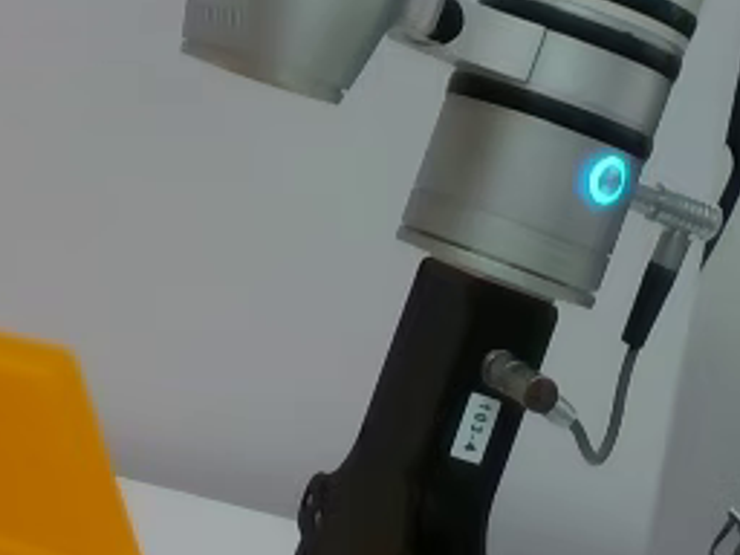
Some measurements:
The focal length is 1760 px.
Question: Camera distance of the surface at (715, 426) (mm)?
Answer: 2582

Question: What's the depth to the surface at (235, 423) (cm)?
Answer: 87.8

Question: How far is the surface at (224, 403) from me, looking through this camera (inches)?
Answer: 34.5

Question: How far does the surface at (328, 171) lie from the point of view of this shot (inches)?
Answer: 33.8

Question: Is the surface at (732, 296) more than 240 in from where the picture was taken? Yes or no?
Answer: no

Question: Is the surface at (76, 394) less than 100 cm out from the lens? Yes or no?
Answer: yes

